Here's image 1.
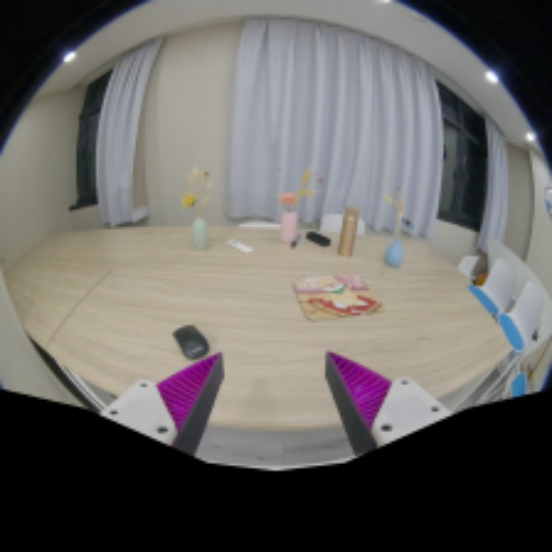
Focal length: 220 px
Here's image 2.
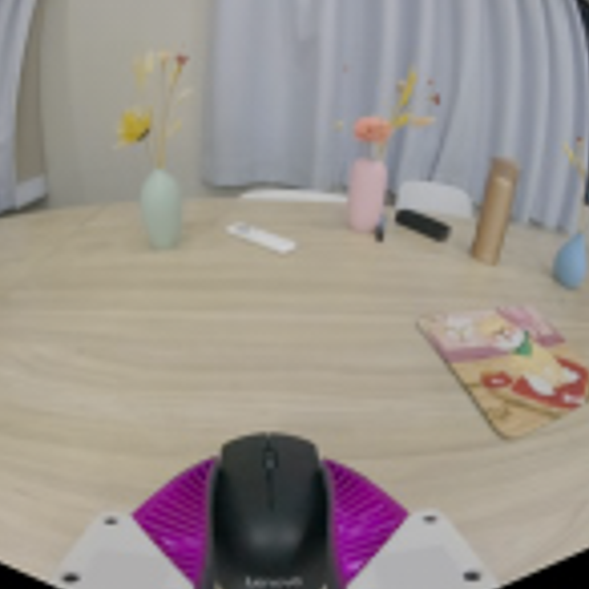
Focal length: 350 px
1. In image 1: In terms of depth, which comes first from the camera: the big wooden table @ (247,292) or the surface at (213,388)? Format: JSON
{"result": "surface at (213,388)"}
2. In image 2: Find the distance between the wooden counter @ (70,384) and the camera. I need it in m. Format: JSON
{"result_m": 0.293}
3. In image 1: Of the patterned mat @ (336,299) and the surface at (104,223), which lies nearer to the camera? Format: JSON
{"result": "patterned mat @ (336,299)"}
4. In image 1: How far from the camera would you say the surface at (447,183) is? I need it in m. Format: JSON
{"result_m": 1.334}
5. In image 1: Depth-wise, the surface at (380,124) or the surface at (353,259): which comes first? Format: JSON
{"result": "surface at (353,259)"}
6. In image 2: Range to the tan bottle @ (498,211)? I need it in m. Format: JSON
{"result_m": 0.582}
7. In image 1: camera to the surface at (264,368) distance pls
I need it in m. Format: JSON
{"result_m": 0.410}
